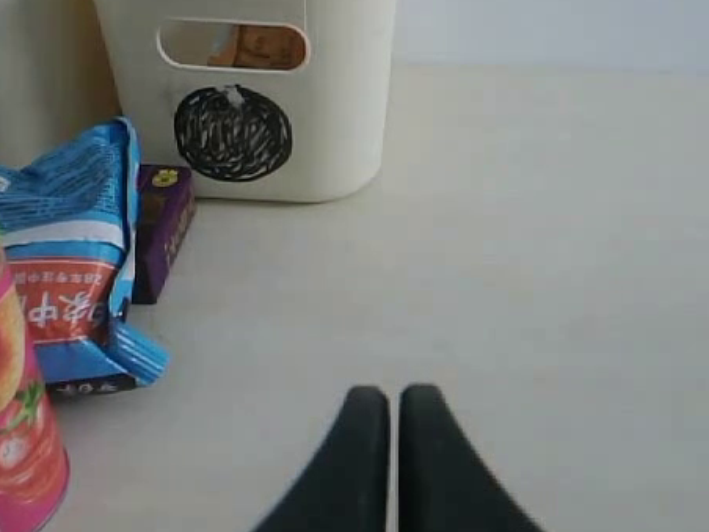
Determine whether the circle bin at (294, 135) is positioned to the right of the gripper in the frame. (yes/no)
no

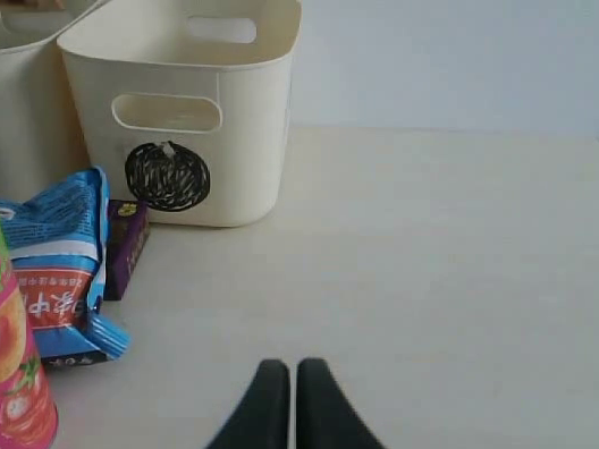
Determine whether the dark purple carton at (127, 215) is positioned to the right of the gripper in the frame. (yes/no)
no

